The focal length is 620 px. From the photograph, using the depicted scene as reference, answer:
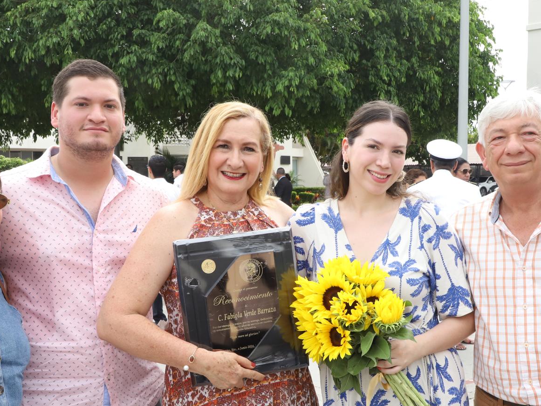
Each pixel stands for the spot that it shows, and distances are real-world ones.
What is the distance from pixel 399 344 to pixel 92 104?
1.74 metres

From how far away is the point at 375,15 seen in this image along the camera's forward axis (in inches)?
578

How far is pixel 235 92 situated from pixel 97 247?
478 inches

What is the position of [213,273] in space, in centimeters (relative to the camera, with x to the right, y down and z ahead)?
(-22, 28, 240)

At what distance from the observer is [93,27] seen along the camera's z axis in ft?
42.8

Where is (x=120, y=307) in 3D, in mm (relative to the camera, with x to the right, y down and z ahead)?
(-609, 427, 2524)

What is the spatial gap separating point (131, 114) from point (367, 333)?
47.0 ft

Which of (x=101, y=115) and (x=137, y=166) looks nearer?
(x=101, y=115)

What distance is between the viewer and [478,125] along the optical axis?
2832mm

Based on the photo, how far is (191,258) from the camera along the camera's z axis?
240 centimetres

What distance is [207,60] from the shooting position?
43.4ft

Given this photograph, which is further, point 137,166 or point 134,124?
point 137,166

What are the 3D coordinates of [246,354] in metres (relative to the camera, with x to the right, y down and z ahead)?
(-0.10, 0.61, 2.46)

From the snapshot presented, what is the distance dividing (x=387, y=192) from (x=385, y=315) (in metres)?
0.74

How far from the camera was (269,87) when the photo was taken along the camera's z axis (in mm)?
13172

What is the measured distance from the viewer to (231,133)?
2.63 metres

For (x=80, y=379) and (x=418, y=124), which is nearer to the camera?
(x=80, y=379)

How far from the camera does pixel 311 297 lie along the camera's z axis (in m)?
2.32

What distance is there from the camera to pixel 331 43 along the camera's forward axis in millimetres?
14391

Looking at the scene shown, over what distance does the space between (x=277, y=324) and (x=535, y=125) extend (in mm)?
1373

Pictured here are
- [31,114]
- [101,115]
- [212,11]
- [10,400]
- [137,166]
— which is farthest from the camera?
[137,166]

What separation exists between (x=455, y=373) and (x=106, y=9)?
12139 mm

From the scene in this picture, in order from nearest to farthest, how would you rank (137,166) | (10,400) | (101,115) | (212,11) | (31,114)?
(10,400) < (101,115) < (212,11) < (31,114) < (137,166)
